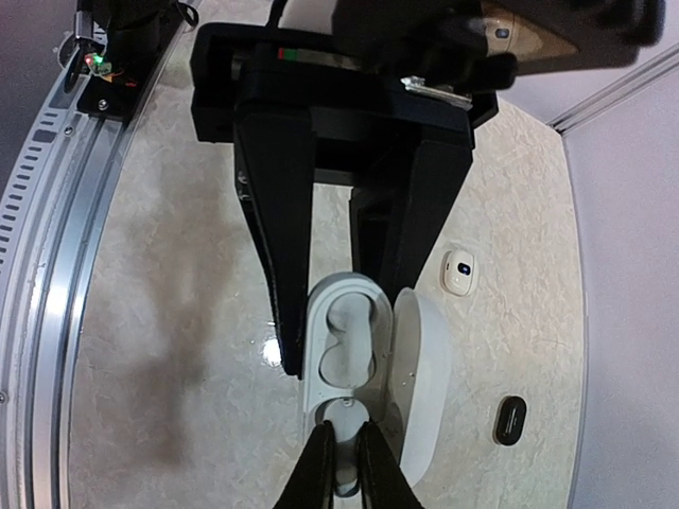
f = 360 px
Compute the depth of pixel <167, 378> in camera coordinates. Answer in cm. 28.7 cm from the camera.
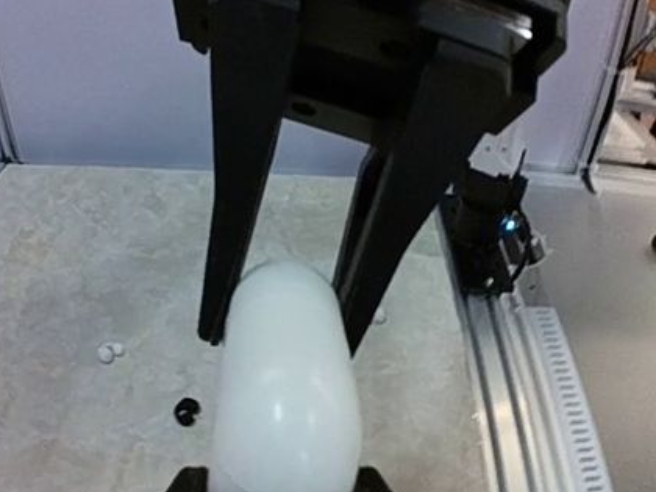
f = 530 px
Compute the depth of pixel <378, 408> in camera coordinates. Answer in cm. 49.7 cm from the camera.
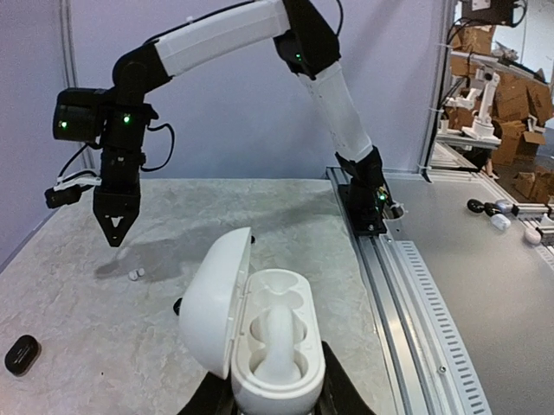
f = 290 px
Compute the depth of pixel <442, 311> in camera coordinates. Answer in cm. 38.3 cm from the camera.
